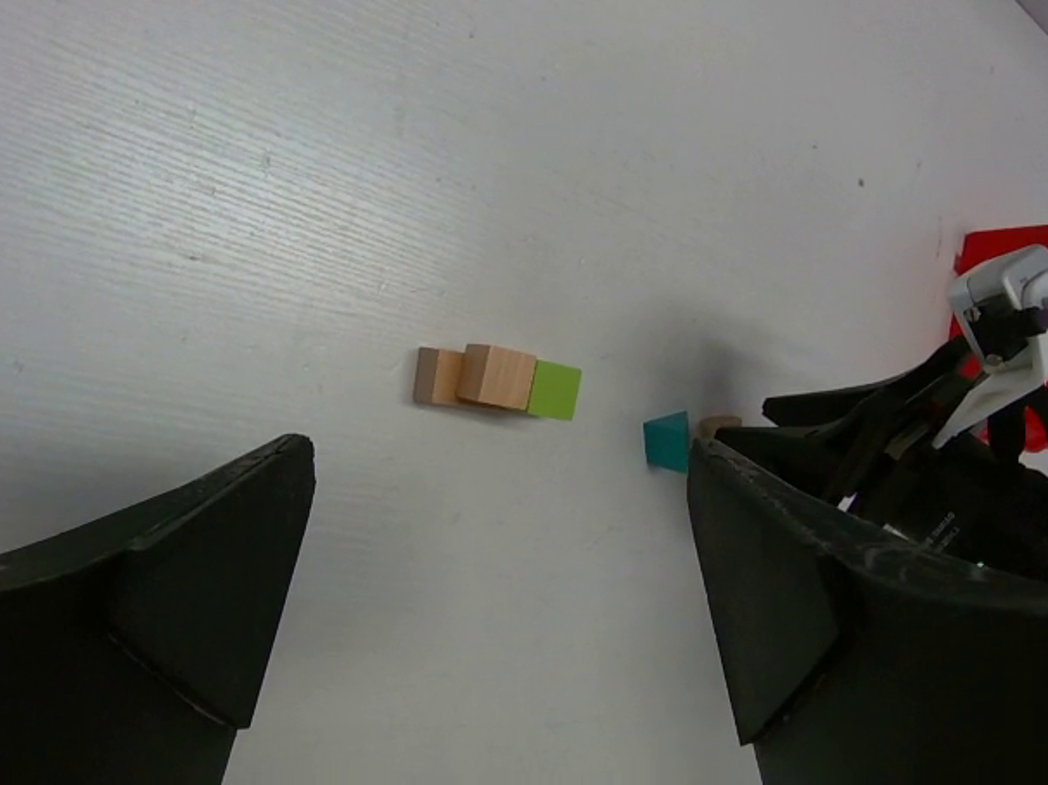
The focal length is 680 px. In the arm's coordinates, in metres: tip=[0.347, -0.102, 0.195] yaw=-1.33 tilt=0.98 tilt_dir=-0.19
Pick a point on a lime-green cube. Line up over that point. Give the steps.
Lime-green cube: at (555, 388)
Where the gripper would land: (298, 402)
Error right in the picture ≈ 0.103 m
Error up in the picture ≈ 0.007 m
Picture right, in the arm's axes = (cos(yaw), sin(yaw)) = (cos(-1.33), sin(-1.33)) = (0.238, -0.971)
Picture up, in the arm's axes = (-sin(yaw), cos(yaw)) = (0.971, 0.238)
Move = error right × picture right + error up × picture up = 0.103 × (0.238, -0.971) + 0.007 × (0.971, 0.238) = (0.031, -0.098) m
New position = tip + move = (0.347, -0.102) + (0.031, -0.098) = (0.378, -0.200) m
Length of the move = √(0.031² + (-0.098)²) = 0.103 m
Lined up already (within 0.02 m)? 0.103 ≥ 0.02, so no
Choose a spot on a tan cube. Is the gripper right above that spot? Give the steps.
Tan cube: at (497, 374)
Where the gripper would land: (298, 402)
Error right in the picture ≈ 0.072 m
Error up in the picture ≈ 0.013 m
Picture right, in the arm's axes = (cos(yaw), sin(yaw)) = (cos(-1.33), sin(-1.33)) = (0.238, -0.971)
Picture up, in the arm's axes = (-sin(yaw), cos(yaw)) = (0.971, 0.238)
Move = error right × picture right + error up × picture up = 0.072 × (0.238, -0.971) + 0.013 × (0.971, 0.238) = (0.030, -0.067) m
New position = tip + move = (0.347, -0.102) + (0.030, -0.067) = (0.377, -0.169) m
Length of the move = √(0.030² + (-0.067)²) = 0.073 m
Lined up (within 0.02 m)? 0.073 ≥ 0.02, so no
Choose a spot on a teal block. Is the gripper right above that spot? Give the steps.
Teal block: at (666, 434)
Where the gripper would land: (298, 402)
Error right in the picture ≈ 0.202 m
Error up in the picture ≈ -0.024 m
Picture right, in the arm's axes = (cos(yaw), sin(yaw)) = (cos(-1.33), sin(-1.33)) = (0.238, -0.971)
Picture up, in the arm's axes = (-sin(yaw), cos(yaw)) = (0.971, 0.238)
Move = error right × picture right + error up × picture up = 0.202 × (0.238, -0.971) + (-0.024) × (0.971, 0.238) = (0.025, -0.202) m
New position = tip + move = (0.347, -0.102) + (0.025, -0.202) = (0.372, -0.304) m
Length of the move = √(0.025² + (-0.202)²) = 0.204 m
Lined up (within 0.02 m)? 0.204 ≥ 0.02, so no
